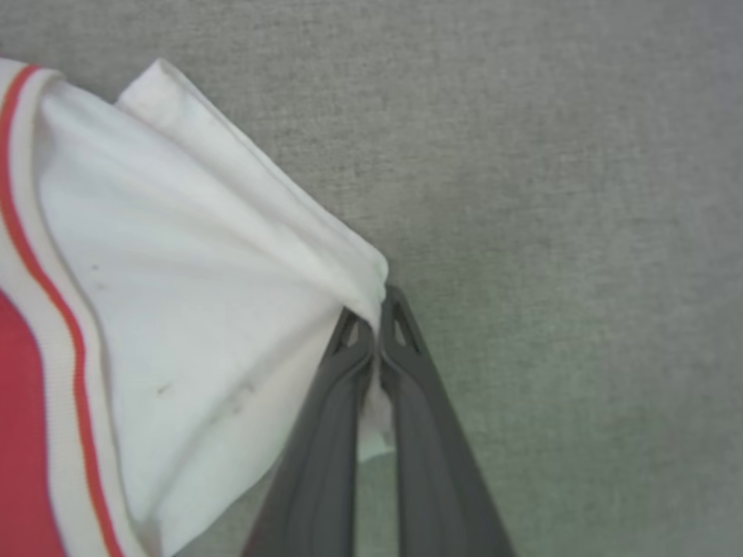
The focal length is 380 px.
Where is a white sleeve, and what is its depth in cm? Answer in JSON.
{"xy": [189, 255], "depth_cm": 10.7}
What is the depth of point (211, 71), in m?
0.110
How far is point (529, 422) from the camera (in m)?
0.110
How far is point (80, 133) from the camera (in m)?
0.102
